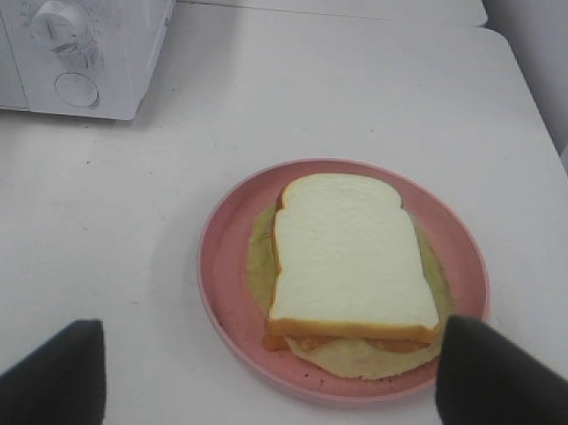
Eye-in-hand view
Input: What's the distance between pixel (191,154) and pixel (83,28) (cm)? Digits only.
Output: 13.7
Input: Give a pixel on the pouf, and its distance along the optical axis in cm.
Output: No pouf visible
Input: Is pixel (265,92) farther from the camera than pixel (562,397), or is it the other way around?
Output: pixel (265,92)
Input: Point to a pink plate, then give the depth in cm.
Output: (226,284), 42.6 cm
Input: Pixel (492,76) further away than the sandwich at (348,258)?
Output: Yes
